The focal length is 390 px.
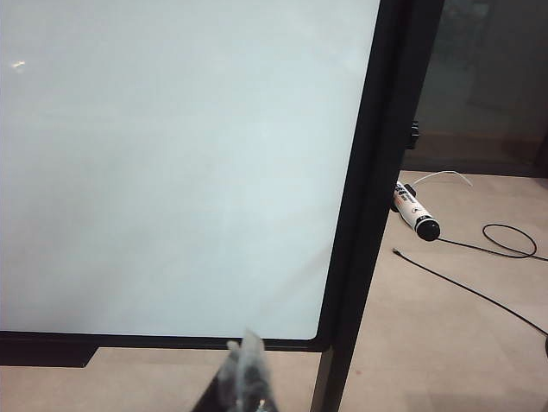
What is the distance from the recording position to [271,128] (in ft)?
0.95

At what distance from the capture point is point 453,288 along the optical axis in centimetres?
150.6

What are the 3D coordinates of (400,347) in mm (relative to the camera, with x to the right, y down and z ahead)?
(398, 444, 1234)

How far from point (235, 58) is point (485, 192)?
239.6cm

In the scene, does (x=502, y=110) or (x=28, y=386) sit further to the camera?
(x=502, y=110)

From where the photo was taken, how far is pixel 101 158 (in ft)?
0.97

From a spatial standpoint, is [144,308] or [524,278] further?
[524,278]

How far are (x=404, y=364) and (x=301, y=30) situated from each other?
115.5cm

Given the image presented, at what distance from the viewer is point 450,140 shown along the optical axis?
2386 mm

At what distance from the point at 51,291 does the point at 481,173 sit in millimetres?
2639

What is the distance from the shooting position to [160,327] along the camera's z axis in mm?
380

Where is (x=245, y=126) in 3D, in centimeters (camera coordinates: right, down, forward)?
(-2.1, -5.8, 28.8)

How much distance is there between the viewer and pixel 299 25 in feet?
0.84

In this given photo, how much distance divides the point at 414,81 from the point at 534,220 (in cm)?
218.8

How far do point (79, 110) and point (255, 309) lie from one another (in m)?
0.22

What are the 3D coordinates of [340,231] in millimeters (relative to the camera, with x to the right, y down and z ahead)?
(56, 21, 328)

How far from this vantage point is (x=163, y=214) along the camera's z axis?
32.2 cm

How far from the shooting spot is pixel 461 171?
8.167 ft

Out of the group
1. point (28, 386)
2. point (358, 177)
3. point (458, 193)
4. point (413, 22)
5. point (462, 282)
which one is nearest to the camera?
point (413, 22)

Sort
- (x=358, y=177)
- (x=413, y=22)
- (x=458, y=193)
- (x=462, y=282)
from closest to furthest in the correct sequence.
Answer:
(x=413, y=22), (x=358, y=177), (x=462, y=282), (x=458, y=193)

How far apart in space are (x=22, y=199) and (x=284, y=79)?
225 millimetres

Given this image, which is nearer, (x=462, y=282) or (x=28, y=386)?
(x=28, y=386)

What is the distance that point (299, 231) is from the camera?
0.33 metres
